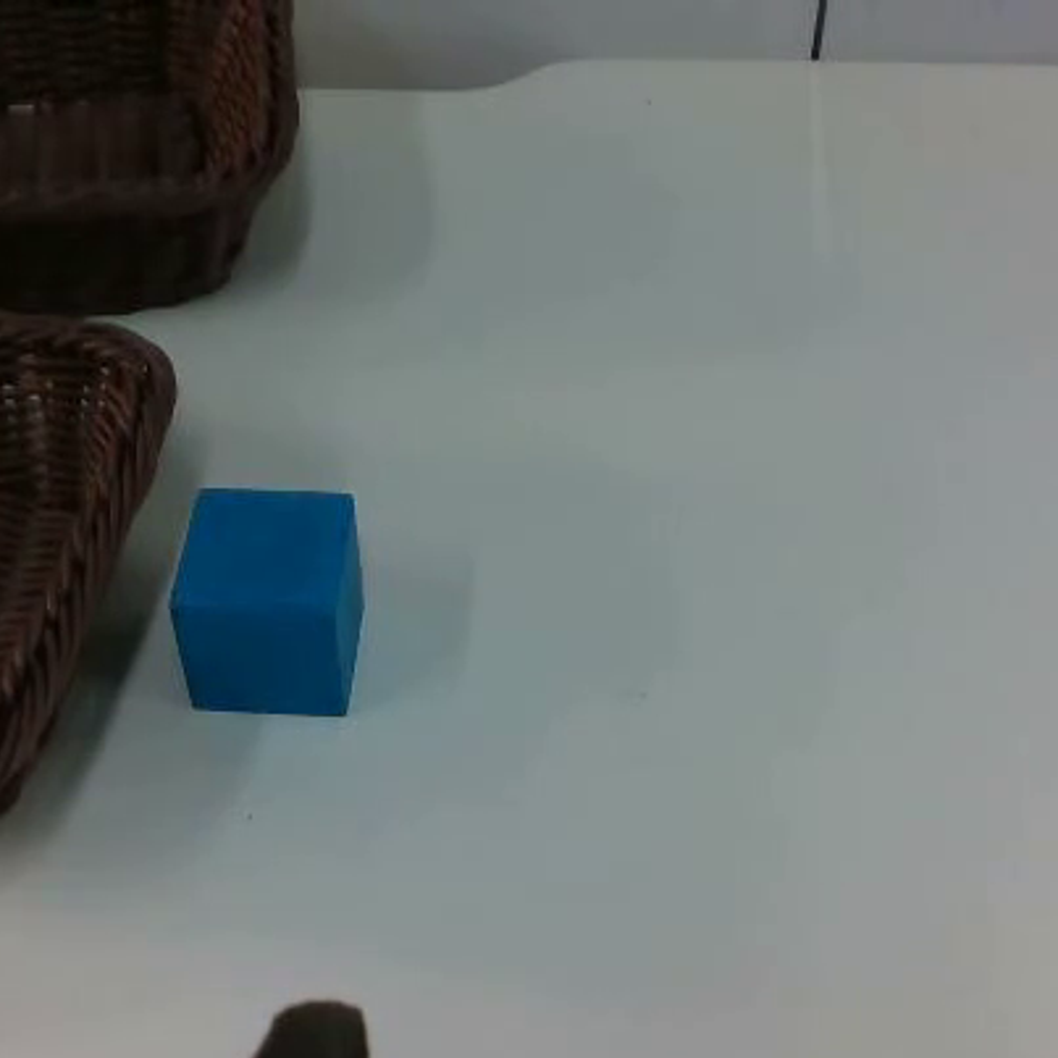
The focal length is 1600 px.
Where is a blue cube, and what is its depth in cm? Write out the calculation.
Location: (269, 597)
Opposite edges: (262, 710), (271, 492)
Size in the image = √((271 − 262)² + (710 − 492)²) = 218 px
True size ≈ 6.7 cm
Distance from the camera = focal length × true size ÷ size in the image = 1600 × 6.7 ÷ 218 = 49.2 cm
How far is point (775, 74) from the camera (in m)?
0.71
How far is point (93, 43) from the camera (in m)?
0.68
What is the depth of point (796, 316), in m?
0.61
